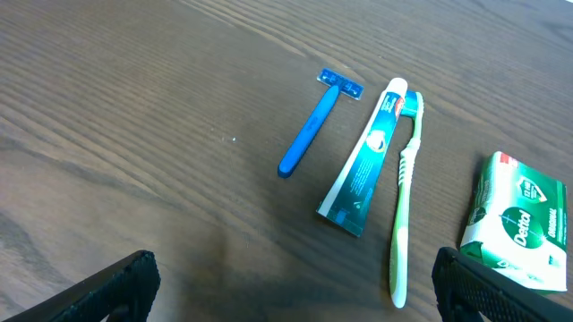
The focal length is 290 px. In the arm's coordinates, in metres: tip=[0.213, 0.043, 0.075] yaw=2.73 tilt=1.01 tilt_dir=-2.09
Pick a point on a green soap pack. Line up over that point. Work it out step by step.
Green soap pack: at (514, 240)
Where the gripper would land: (260, 296)
Error right in the image ≈ 0.155 m
Error up in the image ≈ 0.032 m
Image right, in the arm's axes = (cos(yaw), sin(yaw)) = (cos(2.73), sin(2.73)) = (-0.916, 0.400)
Image up, in the arm's axes = (-sin(yaw), cos(yaw)) = (-0.400, -0.916)
Move = error right × image right + error up × image up = 0.155 × (-0.916, 0.400) + 0.032 × (-0.400, -0.916) = (-0.155, 0.033) m
Target = tip + move = (0.213, 0.043) + (-0.155, 0.033) = (0.058, 0.076) m
Distance to move = √((-0.155)² + 0.033²) = 0.158 m
Lined up before the move (within 0.02 m)? 0.158 ≥ 0.02, so no
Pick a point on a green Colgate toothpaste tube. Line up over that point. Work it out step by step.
Green Colgate toothpaste tube: at (345, 206)
Where the gripper would land: (260, 296)
Error right in the image ≈ 0.054 m
Error up in the image ≈ 0.056 m
Image right, in the arm's axes = (cos(yaw), sin(yaw)) = (cos(2.73), sin(2.73)) = (-0.916, 0.400)
Image up, in the arm's axes = (-sin(yaw), cos(yaw)) = (-0.400, -0.916)
Move = error right × image right + error up × image up = 0.054 × (-0.916, 0.400) + 0.056 × (-0.400, -0.916) = (-0.072, -0.030) m
Target = tip + move = (0.213, 0.043) + (-0.072, -0.030) = (0.141, 0.013) m
Distance to move = √((-0.072)² + (-0.030)²) = 0.078 m
Lined up before the move (within 0.02 m)? 0.078 ≥ 0.02, so no
